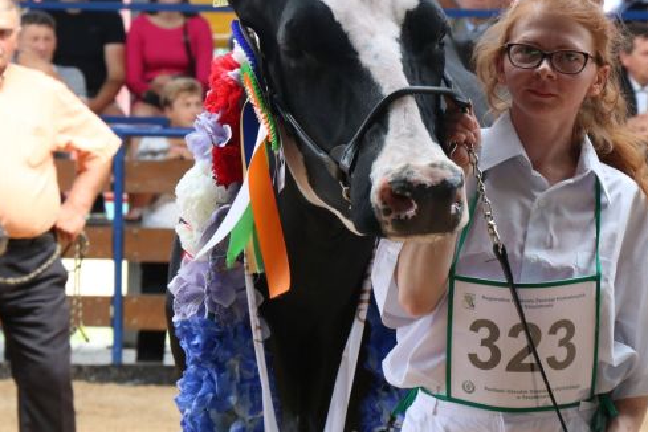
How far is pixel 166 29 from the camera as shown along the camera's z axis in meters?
14.6

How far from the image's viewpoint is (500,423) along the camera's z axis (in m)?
4.14

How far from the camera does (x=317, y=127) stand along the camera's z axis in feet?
15.7

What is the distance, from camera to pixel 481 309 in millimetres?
4135

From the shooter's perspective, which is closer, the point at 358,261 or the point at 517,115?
the point at 517,115

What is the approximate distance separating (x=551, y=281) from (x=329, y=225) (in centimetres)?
116

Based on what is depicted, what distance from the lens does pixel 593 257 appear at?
4.18 meters

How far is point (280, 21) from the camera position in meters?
4.97

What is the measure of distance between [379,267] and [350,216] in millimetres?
279

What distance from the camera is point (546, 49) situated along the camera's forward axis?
4.18 metres

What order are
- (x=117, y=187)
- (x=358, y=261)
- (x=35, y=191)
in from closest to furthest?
(x=358, y=261) < (x=35, y=191) < (x=117, y=187)

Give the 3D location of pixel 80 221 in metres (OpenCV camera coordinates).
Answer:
(-0.92, 0.02, 9.57)

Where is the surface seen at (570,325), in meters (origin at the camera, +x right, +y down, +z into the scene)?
(0.40, 0.18, 4.14)

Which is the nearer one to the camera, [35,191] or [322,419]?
[322,419]

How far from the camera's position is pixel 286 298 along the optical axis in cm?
554

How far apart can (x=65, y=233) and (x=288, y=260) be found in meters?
4.30

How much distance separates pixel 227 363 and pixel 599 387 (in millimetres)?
1552

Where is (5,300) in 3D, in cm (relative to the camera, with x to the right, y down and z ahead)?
(-119, 31, 945)

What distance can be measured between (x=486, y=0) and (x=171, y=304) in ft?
27.1

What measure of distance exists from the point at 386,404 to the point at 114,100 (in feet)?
31.6

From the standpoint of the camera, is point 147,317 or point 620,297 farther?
point 147,317

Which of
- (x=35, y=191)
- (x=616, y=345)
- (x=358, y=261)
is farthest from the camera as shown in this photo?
(x=35, y=191)

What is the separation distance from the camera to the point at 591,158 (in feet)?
14.1
